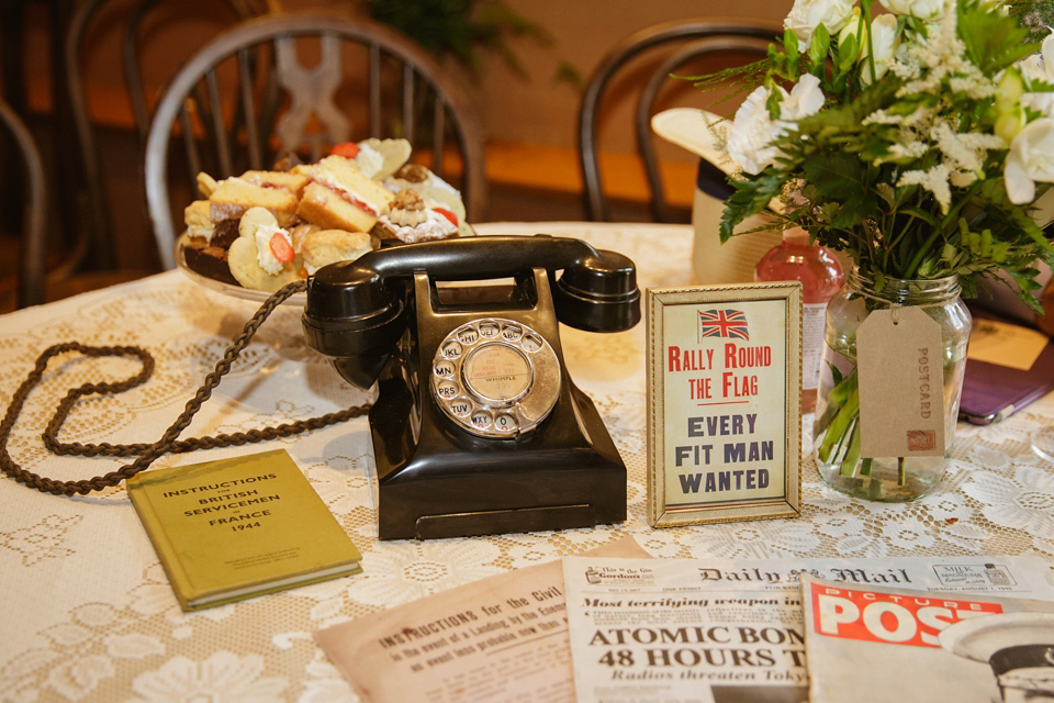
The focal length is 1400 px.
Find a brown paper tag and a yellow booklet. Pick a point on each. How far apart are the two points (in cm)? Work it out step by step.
Brown paper tag: at (900, 385), depth ~ 93.4 cm
Yellow booklet: at (239, 528), depth ~ 92.0 cm
Difference in the image plane ~ 44.8 cm
Depth difference = 93.4 - 92.0 = 1.4 cm
Distance = sqrt(difference in the image plane**2 + depth difference**2) = sqrt(44.8**2 + 1.4**2) = 44.8 cm
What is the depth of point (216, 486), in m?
0.973
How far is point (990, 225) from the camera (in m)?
0.898
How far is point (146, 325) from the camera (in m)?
1.267
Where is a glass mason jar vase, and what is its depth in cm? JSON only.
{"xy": [843, 380], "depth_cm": 96.7}
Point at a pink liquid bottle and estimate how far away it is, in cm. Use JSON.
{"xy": [814, 296], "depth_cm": 107.9}
